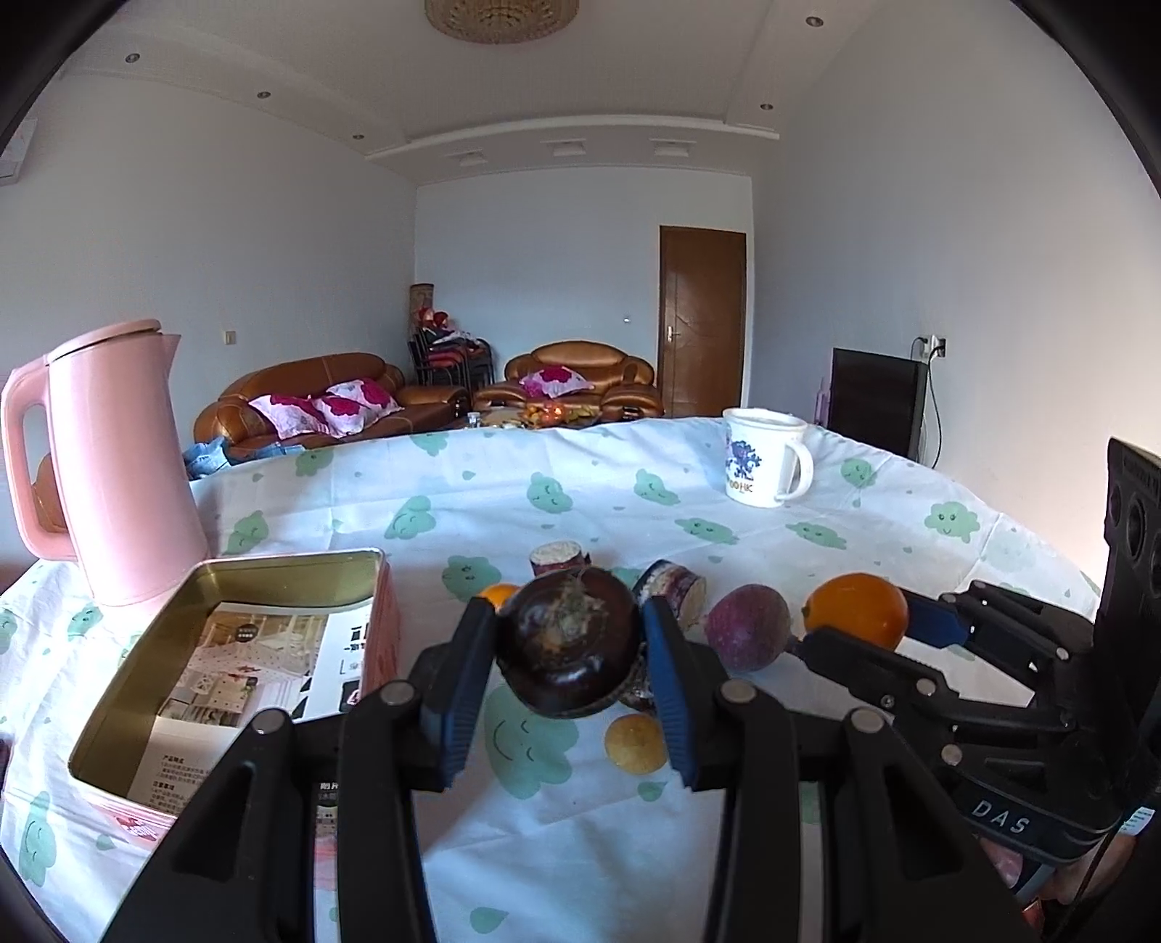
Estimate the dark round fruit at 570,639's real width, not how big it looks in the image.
40 millimetres
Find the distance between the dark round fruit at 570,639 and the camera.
108 millimetres
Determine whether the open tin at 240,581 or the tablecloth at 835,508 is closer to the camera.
The open tin
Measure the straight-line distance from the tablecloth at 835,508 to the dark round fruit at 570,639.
451 millimetres
